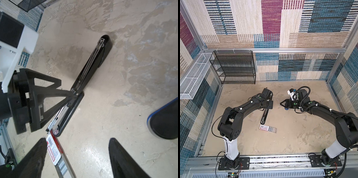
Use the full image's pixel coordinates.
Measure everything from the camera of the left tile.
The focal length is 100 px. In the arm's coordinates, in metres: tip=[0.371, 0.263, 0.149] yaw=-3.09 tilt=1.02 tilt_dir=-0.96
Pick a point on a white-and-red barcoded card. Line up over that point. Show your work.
White-and-red barcoded card: pixel (54, 151)
Going straight down, the gripper lands at: (121, 135)
Gap right in the image ~ -0.189 m
Gap up in the image ~ -0.046 m
Image right, in the arm's axes = (cos(yaw), sin(yaw)) = (cos(-3.09), sin(-3.09)) = (-0.999, -0.052)
Image up, in the arm's axes = (-sin(yaw), cos(yaw)) = (0.052, -0.999)
Move = gap right * image right + gap up * image up = -0.189 * (-0.999, -0.052) + (-0.046) * (0.052, -0.999) = (0.186, 0.056) m
New position = tip + move = (0.371, 0.263) + (0.186, 0.056) = (0.557, 0.319) m
Length of the move = sqrt(0.186**2 + 0.056**2) = 0.194 m
Already lined up (within 0.02 m)? 0.194 >= 0.02, so no
